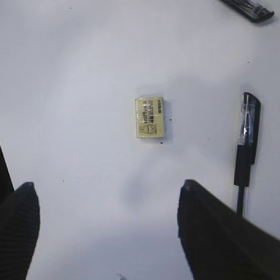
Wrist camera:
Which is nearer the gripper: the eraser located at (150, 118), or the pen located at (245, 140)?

The eraser

